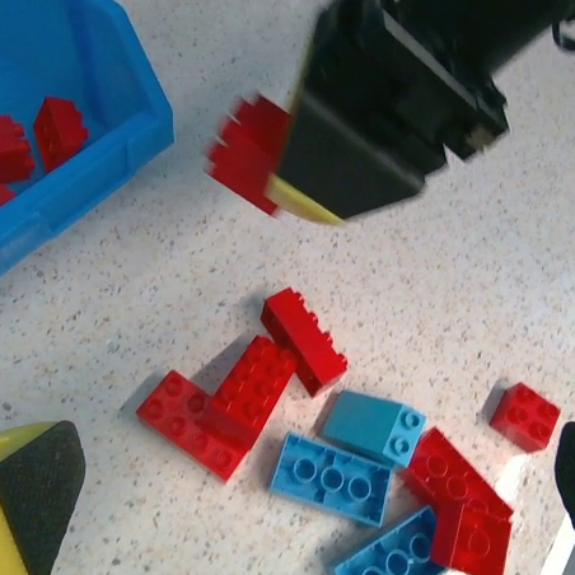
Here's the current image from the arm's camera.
L/R of the light blue brick @ (382, 429) w.r.t. gripper	right
tip-to-studs-up brick @ (333, 480) offset (cm)	right: 1, down: 16, forward: 12
fingertip move to the blue bin @ (3, 37) (cm)	left: 25, up: 6, forward: 35
